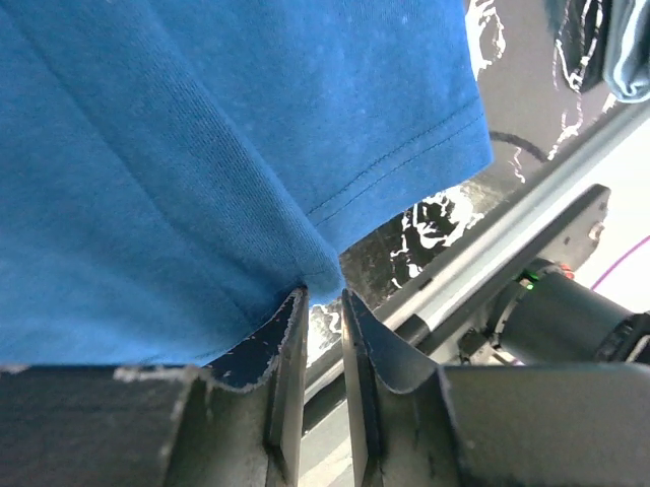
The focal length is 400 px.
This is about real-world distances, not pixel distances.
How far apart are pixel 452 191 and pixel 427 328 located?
0.287 ft

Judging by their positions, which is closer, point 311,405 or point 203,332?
point 203,332

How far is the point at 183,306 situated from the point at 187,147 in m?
0.051

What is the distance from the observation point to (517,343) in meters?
0.244

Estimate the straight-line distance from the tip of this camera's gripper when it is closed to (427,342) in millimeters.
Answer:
113

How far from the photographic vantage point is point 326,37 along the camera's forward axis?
11.4 cm

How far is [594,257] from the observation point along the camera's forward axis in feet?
1.036

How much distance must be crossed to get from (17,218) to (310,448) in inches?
7.45

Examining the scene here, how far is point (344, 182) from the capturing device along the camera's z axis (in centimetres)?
14.2

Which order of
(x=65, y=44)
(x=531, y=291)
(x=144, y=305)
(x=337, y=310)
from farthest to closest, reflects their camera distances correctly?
(x=531, y=291)
(x=337, y=310)
(x=144, y=305)
(x=65, y=44)

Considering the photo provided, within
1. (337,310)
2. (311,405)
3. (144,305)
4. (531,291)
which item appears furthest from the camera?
(531,291)

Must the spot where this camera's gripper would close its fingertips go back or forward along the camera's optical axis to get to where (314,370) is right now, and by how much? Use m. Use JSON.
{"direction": "forward", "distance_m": 0.068}

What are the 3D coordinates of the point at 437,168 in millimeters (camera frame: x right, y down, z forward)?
(42, -31, 154)

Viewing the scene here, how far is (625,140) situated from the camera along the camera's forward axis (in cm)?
27.8

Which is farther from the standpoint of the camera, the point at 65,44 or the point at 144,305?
the point at 144,305

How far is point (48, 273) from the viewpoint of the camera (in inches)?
3.95

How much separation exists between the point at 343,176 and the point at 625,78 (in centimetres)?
18.0

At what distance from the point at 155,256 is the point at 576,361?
0.725ft

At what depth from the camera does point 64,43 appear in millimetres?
81

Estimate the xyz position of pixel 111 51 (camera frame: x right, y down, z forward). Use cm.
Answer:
(-4.7, -4.2, 8.5)

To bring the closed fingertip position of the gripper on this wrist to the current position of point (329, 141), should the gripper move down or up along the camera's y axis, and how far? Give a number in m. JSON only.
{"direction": "up", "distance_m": 0.054}

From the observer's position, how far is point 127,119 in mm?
94

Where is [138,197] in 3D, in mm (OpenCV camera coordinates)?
(-50, -13, 105)

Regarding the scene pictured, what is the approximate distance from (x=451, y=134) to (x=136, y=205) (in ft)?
0.368

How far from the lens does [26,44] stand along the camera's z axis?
79 mm

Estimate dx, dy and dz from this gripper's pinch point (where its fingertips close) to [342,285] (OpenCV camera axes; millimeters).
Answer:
(7, -5, 2)
